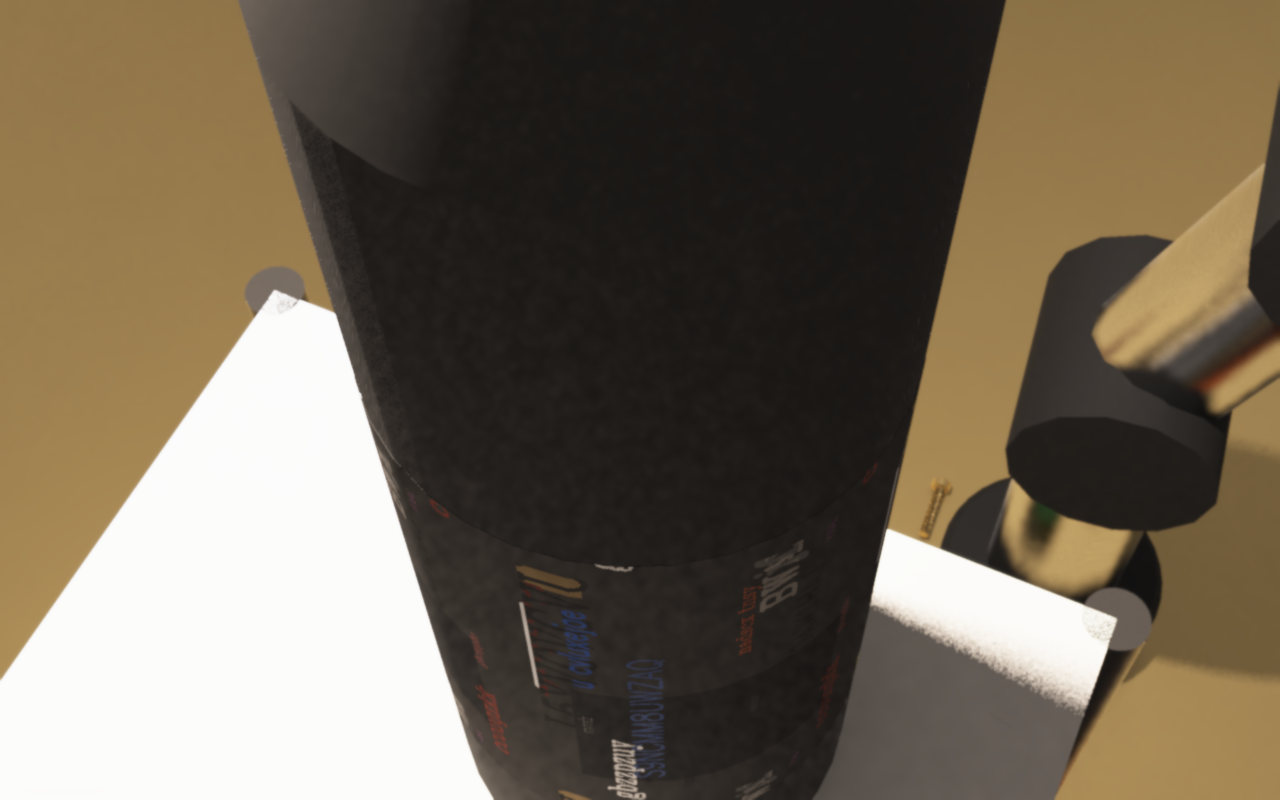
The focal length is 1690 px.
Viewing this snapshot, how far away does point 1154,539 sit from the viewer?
85.6 centimetres

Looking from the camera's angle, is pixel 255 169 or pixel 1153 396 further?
pixel 255 169

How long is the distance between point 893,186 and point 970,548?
65.7 cm

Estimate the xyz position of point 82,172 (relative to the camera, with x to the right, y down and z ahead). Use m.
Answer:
(-0.329, -0.134, 0.997)

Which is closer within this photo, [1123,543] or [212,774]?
[212,774]

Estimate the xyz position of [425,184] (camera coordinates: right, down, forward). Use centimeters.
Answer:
(-2.2, -2.2, 17.1)

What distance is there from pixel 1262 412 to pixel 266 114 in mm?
596

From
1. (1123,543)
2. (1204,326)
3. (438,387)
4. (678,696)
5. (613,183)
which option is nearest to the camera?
(613,183)

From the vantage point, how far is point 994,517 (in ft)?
2.709

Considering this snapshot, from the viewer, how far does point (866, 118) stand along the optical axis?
0.170 meters

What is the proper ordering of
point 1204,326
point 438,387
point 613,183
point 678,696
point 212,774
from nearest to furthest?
1. point 613,183
2. point 438,387
3. point 678,696
4. point 212,774
5. point 1204,326

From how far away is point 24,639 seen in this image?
33.09 inches

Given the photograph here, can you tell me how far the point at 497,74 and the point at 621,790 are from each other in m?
0.186

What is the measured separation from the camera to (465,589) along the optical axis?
0.863 ft

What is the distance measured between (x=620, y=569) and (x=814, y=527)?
29mm

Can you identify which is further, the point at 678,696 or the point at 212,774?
the point at 212,774

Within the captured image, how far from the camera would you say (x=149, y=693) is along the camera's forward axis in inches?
15.42

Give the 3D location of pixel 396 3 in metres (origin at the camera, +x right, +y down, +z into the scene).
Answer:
(-0.024, -0.038, 0.164)

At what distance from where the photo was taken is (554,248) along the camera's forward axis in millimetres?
173

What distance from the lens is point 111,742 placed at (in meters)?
0.386

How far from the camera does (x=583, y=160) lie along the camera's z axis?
0.542 ft

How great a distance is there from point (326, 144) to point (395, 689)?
23.4 cm

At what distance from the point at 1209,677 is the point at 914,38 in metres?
0.713
